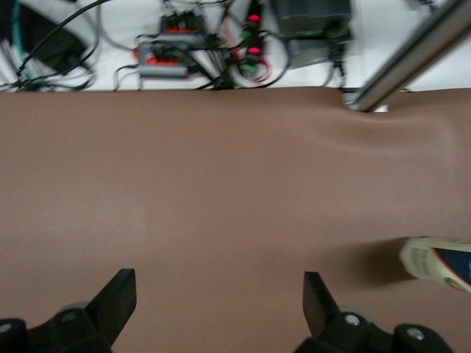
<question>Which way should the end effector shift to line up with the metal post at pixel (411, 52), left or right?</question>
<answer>right</answer>
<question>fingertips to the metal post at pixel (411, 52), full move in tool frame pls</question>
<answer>right: 23.1 cm, then up: 20.6 cm, then forward: 21.4 cm</answer>
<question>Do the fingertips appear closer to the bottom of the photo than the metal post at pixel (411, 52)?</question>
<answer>yes</answer>
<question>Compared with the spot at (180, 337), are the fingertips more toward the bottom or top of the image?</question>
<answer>top</answer>
